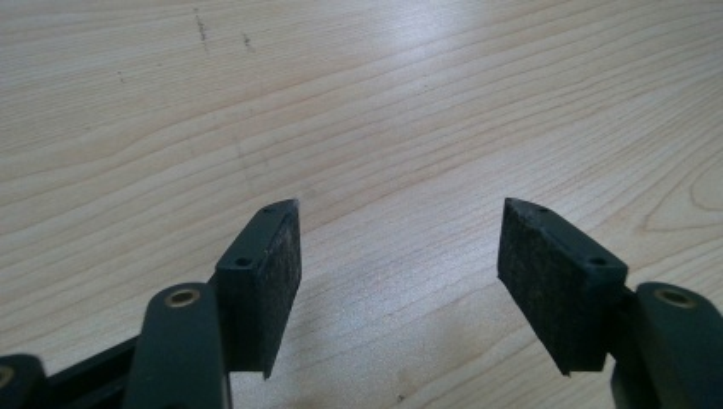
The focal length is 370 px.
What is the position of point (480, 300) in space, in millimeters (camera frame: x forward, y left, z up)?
(130, -42, -34)

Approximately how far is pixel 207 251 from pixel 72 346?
0.050 metres

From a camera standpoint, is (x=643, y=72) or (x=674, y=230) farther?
(x=643, y=72)

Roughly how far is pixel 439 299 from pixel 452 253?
1.9cm

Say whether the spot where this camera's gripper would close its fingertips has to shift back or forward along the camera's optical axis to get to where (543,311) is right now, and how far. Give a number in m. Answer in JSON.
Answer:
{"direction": "back", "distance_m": 0.032}

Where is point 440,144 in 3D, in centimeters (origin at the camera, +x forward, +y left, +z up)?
(16.4, -3.5, 2.7)

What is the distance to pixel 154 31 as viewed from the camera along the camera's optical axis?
19.6 cm

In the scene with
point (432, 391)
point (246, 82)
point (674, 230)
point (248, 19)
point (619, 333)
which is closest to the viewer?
point (619, 333)

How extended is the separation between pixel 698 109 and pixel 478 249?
0.141 metres

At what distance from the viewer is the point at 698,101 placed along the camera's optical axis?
0.596 ft

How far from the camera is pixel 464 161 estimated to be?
160 millimetres

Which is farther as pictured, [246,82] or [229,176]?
[246,82]

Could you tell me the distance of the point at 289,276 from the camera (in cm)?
9.0

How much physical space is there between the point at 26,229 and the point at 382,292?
5.36 inches

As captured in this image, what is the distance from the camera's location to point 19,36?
0.627 feet

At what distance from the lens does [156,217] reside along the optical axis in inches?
5.63

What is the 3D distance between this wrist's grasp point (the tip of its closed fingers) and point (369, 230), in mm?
30

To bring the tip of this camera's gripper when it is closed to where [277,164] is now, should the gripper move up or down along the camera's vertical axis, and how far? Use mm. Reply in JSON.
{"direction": "up", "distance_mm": 25}

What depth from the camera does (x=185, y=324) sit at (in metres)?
0.060

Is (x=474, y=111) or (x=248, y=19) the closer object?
(x=474, y=111)

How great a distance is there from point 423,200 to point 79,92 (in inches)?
6.63

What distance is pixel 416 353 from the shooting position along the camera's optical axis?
0.398ft

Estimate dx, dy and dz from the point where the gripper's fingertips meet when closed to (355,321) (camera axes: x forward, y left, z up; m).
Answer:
(0.012, 0.012, -0.032)

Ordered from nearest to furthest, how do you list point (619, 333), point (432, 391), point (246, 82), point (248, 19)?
point (619, 333)
point (432, 391)
point (246, 82)
point (248, 19)

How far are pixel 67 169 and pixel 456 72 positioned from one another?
18.1 centimetres

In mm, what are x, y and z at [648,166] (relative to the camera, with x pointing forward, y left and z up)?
(162, -126, 17)

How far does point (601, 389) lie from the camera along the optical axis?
0.115 meters
